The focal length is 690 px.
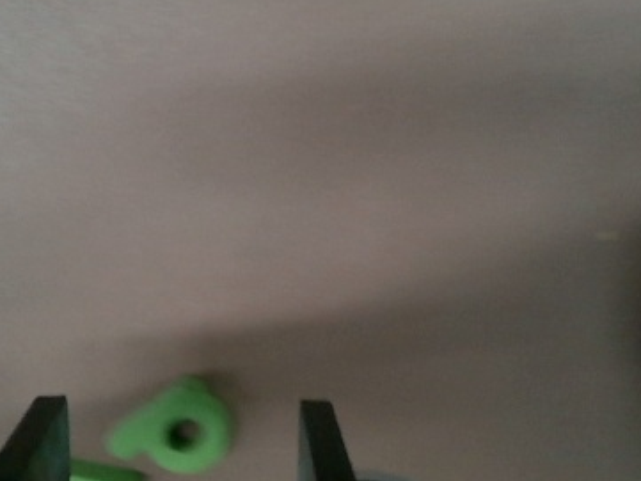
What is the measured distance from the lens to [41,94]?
179mm

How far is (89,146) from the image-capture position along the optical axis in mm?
184

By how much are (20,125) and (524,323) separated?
15.2cm

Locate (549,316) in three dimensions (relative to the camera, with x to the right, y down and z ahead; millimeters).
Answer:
(63, 21, 203)

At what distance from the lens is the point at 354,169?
7.46 inches

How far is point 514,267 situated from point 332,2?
0.288 ft

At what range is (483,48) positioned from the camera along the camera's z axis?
183mm

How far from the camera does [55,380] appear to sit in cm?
20.1

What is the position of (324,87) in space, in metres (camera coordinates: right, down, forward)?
(0.001, -0.041, 0.183)

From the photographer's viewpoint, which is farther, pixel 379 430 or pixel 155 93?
pixel 379 430

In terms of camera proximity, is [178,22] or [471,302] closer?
[178,22]

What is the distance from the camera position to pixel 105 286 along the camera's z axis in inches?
7.65

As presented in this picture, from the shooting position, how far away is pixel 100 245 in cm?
19.1

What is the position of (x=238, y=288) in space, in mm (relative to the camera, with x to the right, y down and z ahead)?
(-24, 13, 196)

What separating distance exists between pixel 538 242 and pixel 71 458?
151 millimetres

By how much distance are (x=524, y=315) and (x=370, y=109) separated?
7.3cm

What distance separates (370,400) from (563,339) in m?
0.057

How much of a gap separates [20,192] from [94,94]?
1.41 inches

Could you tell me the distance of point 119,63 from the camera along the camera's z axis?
7.02 inches

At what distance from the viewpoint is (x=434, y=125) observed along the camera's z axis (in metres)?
0.187

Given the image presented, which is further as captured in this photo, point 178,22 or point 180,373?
point 180,373
